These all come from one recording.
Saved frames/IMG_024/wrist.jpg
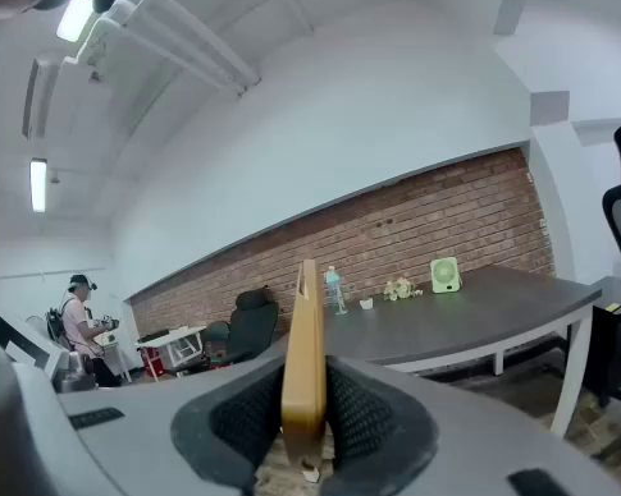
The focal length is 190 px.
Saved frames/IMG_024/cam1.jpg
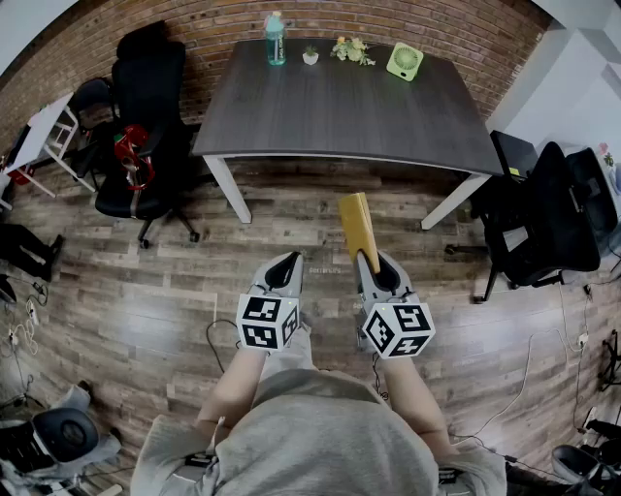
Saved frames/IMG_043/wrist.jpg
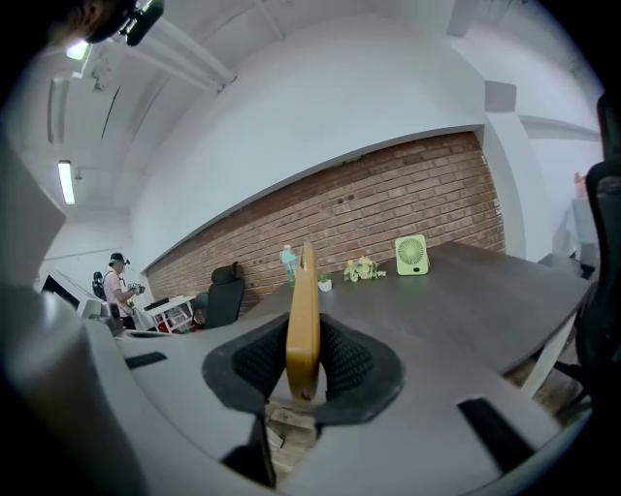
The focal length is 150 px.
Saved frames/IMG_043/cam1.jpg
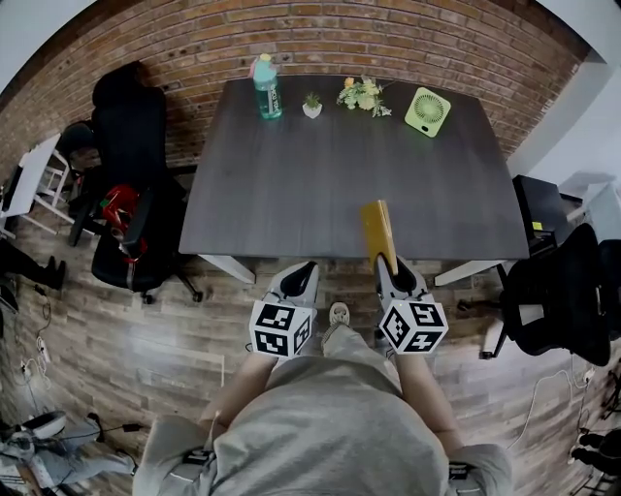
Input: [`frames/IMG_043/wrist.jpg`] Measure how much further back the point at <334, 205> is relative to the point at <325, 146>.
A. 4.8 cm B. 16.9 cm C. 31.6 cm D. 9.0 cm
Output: B.
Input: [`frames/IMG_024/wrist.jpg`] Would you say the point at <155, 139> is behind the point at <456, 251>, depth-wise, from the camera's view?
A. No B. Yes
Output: B.
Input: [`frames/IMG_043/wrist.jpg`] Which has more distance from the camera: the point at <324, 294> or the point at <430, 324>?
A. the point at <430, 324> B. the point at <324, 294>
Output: B.
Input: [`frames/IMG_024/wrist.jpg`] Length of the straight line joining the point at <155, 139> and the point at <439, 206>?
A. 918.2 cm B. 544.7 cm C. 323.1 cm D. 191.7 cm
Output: C.
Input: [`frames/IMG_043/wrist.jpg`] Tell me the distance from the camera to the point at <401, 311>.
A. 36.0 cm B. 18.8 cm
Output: A.
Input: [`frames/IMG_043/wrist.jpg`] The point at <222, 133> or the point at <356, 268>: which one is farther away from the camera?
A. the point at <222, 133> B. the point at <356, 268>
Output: A.
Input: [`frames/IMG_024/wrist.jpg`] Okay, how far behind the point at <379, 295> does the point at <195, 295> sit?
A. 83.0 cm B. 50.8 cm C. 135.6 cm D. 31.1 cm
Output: A.
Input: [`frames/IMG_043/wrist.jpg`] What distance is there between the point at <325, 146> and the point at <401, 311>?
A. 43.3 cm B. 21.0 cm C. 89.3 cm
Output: C.
